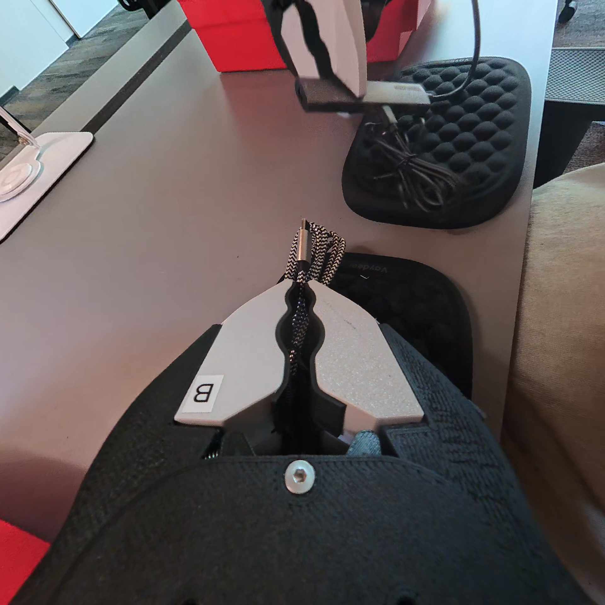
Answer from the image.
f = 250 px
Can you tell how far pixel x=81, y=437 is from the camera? Roughly 18.3 cm from the viewpoint.
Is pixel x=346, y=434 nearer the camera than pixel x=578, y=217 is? yes
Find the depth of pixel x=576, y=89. 27.3 cm.
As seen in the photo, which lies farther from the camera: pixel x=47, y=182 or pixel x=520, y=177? Pixel x=47, y=182, I'd say.
